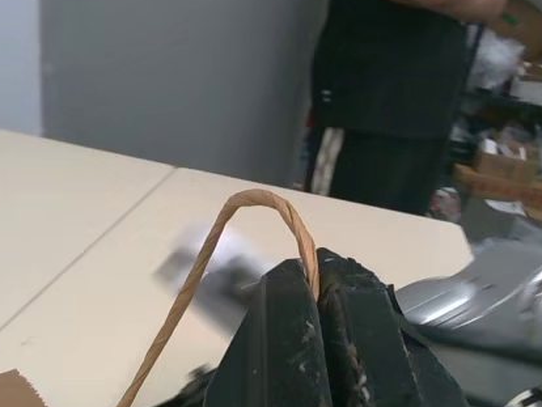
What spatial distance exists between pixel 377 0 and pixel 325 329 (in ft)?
2.956

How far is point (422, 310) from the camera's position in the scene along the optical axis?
0.662 ft

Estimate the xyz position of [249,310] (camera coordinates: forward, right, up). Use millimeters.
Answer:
(76, -3, -16)

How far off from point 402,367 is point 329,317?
15 millimetres

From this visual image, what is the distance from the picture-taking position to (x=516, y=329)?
7.64 inches

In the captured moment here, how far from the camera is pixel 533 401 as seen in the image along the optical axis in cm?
21.6

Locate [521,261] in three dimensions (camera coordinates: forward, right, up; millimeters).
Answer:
(209, 103, -24)

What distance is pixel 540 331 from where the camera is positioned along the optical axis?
195 millimetres

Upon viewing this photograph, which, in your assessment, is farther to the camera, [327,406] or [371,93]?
[371,93]

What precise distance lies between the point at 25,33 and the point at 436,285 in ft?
2.826

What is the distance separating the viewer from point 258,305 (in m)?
0.074

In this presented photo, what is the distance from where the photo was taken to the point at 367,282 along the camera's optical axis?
8.0 centimetres

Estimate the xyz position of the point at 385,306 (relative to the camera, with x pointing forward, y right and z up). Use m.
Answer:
(0.073, 0.016, -0.015)

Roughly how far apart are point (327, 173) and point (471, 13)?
36.6 centimetres

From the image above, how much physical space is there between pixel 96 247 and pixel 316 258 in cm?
41.5

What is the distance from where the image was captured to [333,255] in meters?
0.091

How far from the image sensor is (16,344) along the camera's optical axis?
0.339 metres

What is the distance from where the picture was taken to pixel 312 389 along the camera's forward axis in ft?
0.194
